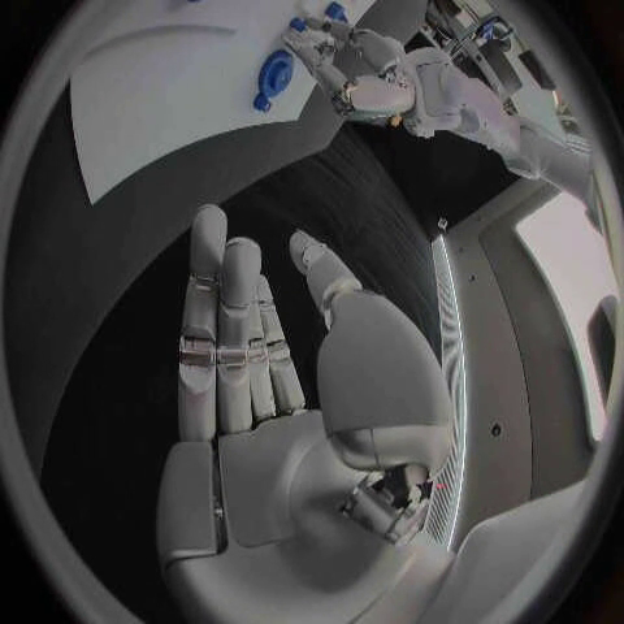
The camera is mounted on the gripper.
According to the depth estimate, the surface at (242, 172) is 33 centimetres from the camera.
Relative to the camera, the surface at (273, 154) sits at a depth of 38 centimetres.
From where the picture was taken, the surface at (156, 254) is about 23 centimetres away.
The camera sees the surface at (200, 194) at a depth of 25 centimetres.
